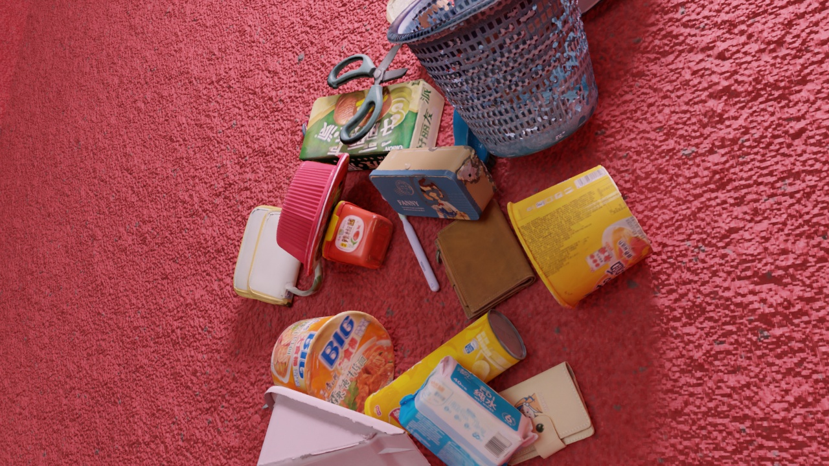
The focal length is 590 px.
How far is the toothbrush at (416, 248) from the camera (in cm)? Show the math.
Edges: (402, 214), (437, 291)
True size parallel to the image plane ≈ 12.3 cm
Apparent size = √((437 - 402)² + (291 - 214)²) = 85 px
Distance = focal length × true size / apparent size = 590 × 12.3 / 85 = 85.4 cm
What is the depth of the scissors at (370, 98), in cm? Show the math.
Edges: (344, 58), (363, 137)
True size parallel to the image plane ≈ 12.6 cm
Apparent size = √((363 - 344)² + (137 - 58)²) = 81 px
Distance = focal length × true size / apparent size = 590 × 12.6 / 81 = 91.8 cm
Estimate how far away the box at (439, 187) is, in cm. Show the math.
Edges: (370, 180), (493, 180)
True size parallel to the image plane ≈ 16.6 cm
Apparent size = 493 - 370 = 123 px
Distance = focal length × true size / apparent size = 590 × 16.6 / 123 = 79.6 cm
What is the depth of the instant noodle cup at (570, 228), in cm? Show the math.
Edges: (551, 185), (609, 281)
True size parallel to the image plane ≈ 12.1 cm
Apparent size = √((609 - 551)² + (281 - 185)²) = 112 px
Distance = focal length × true size / apparent size = 590 × 12.1 / 112 = 63.7 cm
